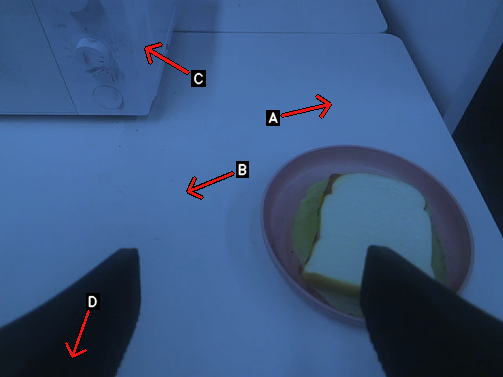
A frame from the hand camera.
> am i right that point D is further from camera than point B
no
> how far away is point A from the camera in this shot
22.1 inches
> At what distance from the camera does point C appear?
19.4 inches
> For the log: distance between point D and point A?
20.6 inches
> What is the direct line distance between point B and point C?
7.5 inches
